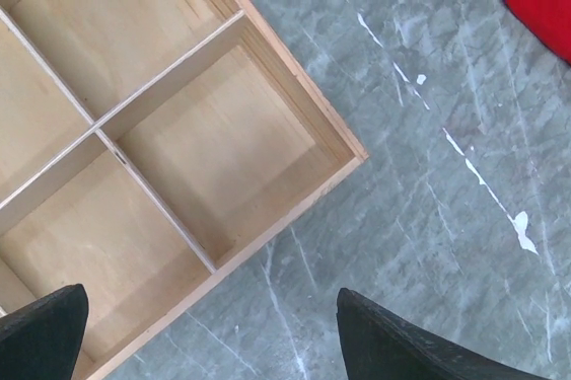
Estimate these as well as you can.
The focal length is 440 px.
Because of the pale wooden compartment tray located at column 40, row 124, which side of the frame is the risky lane, right or left?
Answer: left
If the image centre were the origin and the x-axis pointed left, would the pale wooden compartment tray located at column 40, row 124's x value be negative or positive?
Answer: positive
